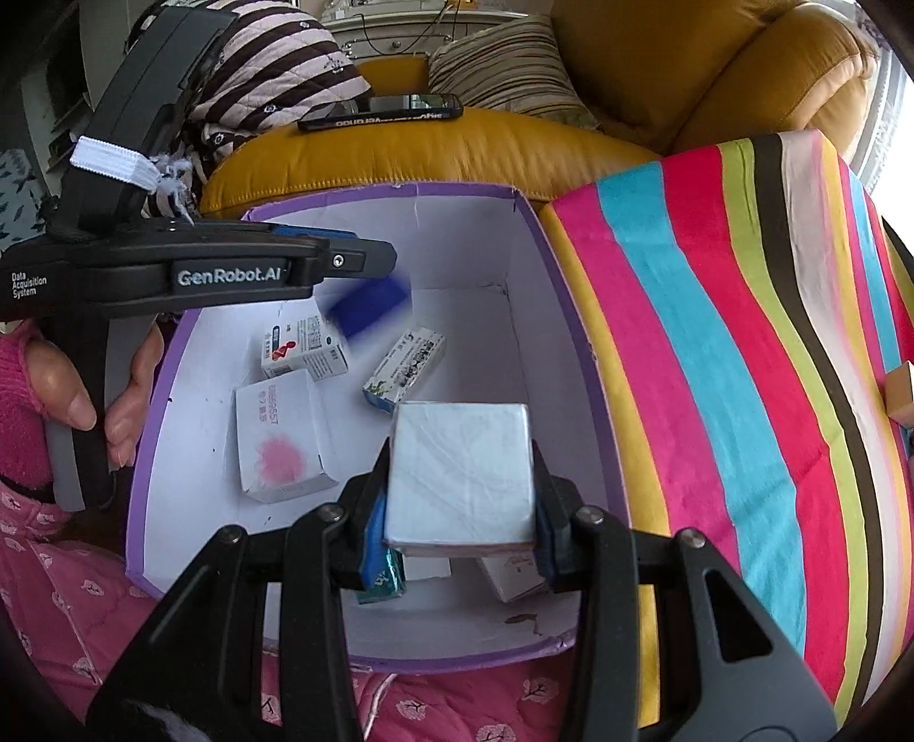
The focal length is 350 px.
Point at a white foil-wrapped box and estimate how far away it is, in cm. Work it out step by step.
Position in the image: (461, 472)
Edge pixels: (388, 477), (534, 482)
Size in pixels = sqrt((534 - 388)**2 + (482 - 477)**2) = 146 px
Real size ~ 3.9 cm
Distance = focal length * real size / size in pixels = 350 * 3.9 / 146 = 9.3 cm
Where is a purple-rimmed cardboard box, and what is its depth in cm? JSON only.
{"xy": [399, 190], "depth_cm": 26.7}
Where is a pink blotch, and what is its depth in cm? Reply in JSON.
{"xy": [281, 444], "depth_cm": 22.4}
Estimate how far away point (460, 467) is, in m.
0.09
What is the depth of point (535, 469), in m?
0.10
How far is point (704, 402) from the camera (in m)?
0.16
